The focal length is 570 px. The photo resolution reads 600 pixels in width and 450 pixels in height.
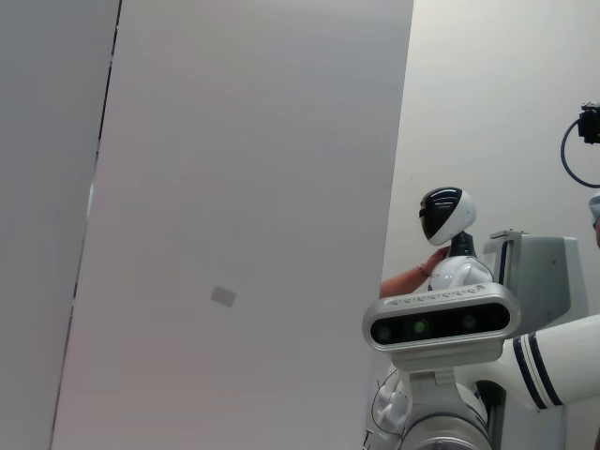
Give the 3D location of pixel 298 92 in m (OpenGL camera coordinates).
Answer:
(0.007, 0.184, -0.775)

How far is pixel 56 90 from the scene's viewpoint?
0.681m

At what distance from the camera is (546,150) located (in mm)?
2709

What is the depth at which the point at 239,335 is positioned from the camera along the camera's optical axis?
75.2cm

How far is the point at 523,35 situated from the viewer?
279.8 centimetres

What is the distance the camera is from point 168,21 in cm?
79.5

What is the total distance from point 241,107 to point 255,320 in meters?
0.288

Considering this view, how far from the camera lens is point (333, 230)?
2.481 ft

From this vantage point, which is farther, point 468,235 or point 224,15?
point 468,235

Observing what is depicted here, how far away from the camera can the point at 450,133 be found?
108.74 inches

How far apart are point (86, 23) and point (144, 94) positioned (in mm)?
111

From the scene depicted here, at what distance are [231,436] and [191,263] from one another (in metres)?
0.229

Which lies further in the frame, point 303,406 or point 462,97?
point 462,97

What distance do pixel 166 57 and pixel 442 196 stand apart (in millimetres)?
1416

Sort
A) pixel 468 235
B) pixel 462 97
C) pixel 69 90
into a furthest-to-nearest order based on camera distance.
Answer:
pixel 462 97
pixel 468 235
pixel 69 90

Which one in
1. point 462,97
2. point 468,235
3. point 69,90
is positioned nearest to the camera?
point 69,90

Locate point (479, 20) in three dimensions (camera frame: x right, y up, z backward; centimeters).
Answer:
(91.5, 102.3, -283.8)

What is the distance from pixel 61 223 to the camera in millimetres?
727

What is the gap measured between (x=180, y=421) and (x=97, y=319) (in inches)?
6.86

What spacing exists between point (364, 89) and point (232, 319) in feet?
1.162

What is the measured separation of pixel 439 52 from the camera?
2.814 metres

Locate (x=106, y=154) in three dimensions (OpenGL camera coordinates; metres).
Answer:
(-0.255, 0.101, -0.783)

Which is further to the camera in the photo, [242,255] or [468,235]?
[468,235]
